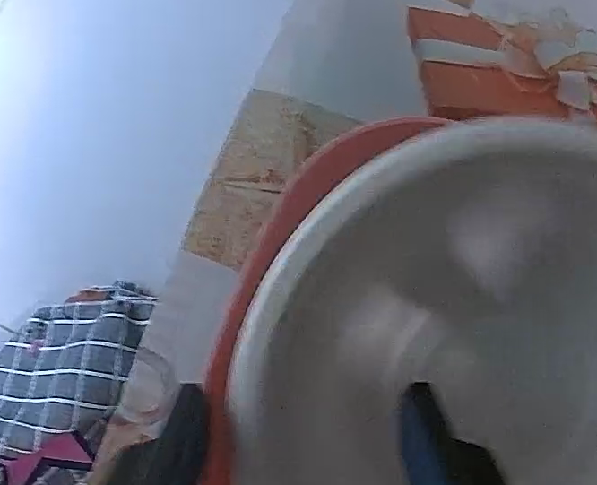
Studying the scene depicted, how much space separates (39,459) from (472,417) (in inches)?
24.79

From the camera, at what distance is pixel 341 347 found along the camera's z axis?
12.4cm

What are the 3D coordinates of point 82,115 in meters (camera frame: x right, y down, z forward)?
(-0.313, -0.186, 0.749)

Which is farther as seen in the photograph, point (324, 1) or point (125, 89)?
point (125, 89)

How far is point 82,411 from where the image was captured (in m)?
0.591

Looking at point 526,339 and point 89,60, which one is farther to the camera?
point 89,60

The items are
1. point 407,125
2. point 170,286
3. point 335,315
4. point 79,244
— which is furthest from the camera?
point 79,244

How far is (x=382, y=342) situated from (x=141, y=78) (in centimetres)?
72.4

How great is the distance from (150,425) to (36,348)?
22.42 inches

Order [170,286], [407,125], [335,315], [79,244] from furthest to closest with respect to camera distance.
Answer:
[79,244] > [170,286] > [407,125] > [335,315]

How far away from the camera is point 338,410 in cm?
12.4

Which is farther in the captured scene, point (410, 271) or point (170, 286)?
point (170, 286)

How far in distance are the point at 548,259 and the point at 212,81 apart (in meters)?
0.695

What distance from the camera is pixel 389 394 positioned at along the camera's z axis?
5.10 inches

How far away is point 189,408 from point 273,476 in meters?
0.023

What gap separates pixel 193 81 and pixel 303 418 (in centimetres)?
70.6

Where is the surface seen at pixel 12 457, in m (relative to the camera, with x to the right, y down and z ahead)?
(-0.356, 0.263, 0.583)

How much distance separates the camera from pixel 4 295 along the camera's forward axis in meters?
0.713

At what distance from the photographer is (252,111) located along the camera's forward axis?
18.3 centimetres

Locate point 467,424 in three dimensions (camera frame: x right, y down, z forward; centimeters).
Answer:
(4.3, 4.6, 13.2)

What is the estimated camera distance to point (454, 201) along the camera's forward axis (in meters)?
0.118

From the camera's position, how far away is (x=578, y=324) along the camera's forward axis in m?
0.129

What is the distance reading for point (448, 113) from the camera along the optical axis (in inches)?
7.15
